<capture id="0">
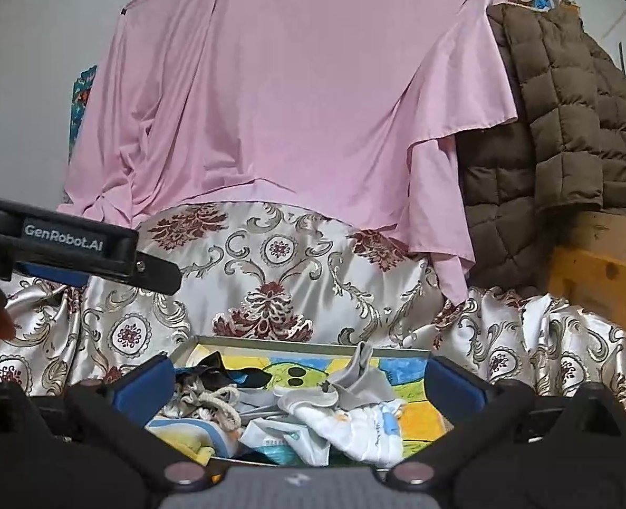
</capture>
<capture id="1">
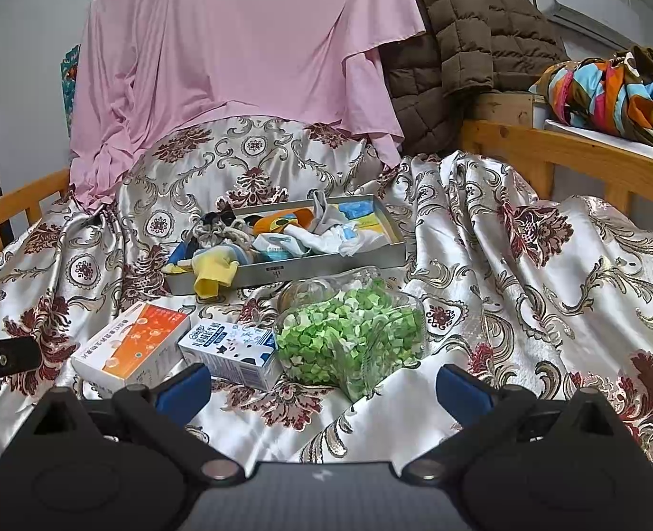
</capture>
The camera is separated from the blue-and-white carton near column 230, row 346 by 34.1cm.
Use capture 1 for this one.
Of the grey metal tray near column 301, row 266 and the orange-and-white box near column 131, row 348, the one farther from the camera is the grey metal tray.
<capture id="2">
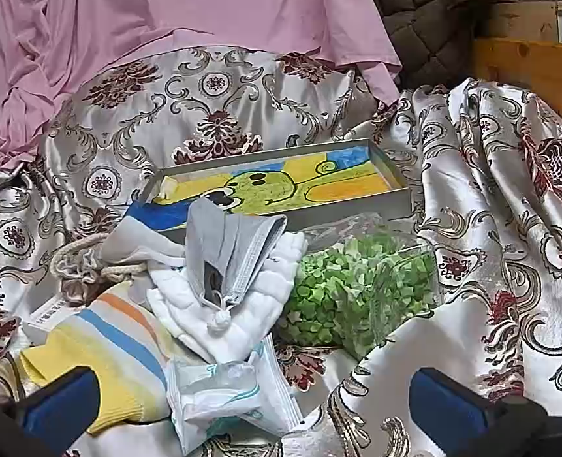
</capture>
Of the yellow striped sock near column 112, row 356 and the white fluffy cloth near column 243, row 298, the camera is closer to the yellow striped sock.
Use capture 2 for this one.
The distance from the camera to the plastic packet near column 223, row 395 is 28.2cm.
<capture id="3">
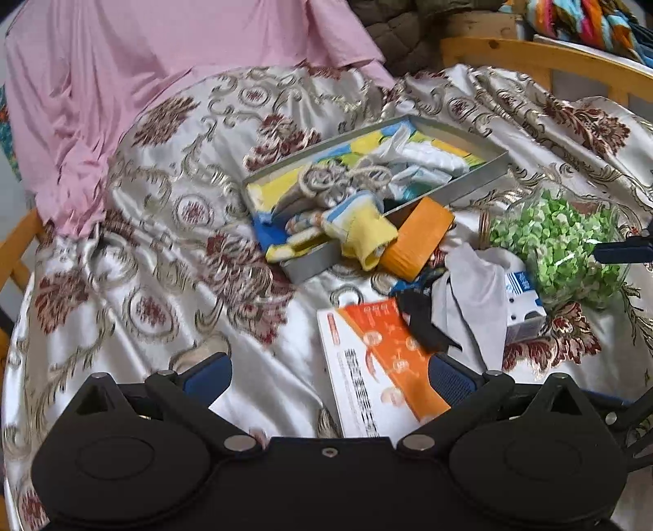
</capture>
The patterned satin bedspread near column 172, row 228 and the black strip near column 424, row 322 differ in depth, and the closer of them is the black strip.
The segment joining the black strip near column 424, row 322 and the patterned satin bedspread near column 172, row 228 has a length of 38.6cm.
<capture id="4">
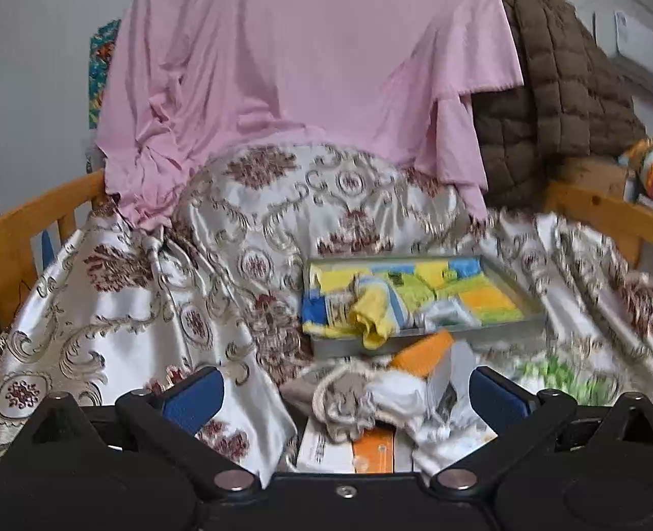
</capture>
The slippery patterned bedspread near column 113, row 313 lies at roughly 39.0cm from the camera.
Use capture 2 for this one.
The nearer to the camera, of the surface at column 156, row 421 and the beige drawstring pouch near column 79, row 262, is the surface at column 156, row 421.
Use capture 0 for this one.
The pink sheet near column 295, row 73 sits 102.3cm from the camera.
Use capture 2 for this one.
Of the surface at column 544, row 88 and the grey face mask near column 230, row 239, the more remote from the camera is the surface at column 544, row 88.
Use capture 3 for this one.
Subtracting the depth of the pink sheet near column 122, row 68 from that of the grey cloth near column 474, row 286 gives -35.5cm.
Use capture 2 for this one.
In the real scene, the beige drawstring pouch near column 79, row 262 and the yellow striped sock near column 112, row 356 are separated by 10.5cm, point to point.
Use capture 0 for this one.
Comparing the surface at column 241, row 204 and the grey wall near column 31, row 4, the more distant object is the grey wall near column 31, row 4.
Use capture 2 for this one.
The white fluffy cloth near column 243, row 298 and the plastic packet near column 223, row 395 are 9.3cm apart.
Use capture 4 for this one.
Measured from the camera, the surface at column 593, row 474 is 4.9cm away.
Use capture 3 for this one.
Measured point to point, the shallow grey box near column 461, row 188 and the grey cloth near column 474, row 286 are 16.7cm apart.
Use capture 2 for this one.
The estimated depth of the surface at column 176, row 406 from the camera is 28.2cm.
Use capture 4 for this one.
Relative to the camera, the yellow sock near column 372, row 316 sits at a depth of 44.5cm.
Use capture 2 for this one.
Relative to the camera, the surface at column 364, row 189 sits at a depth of 66.5cm.
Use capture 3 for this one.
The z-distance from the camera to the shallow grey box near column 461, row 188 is 34.5cm.
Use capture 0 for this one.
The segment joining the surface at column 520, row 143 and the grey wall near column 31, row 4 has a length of 174.8cm.
